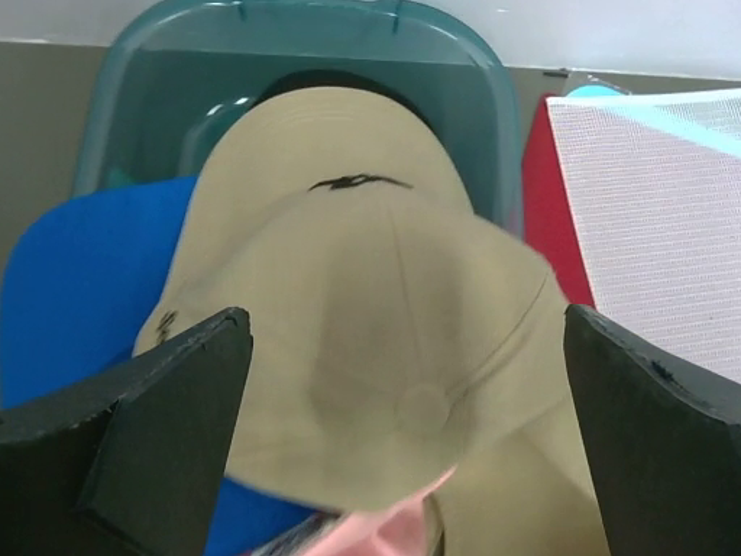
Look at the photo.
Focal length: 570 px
- What's the forward offset of the tan hat located at <408, 325> from the fingertips along the tool axis (centimetres)? Answer in JSON.
- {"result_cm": 2.5}
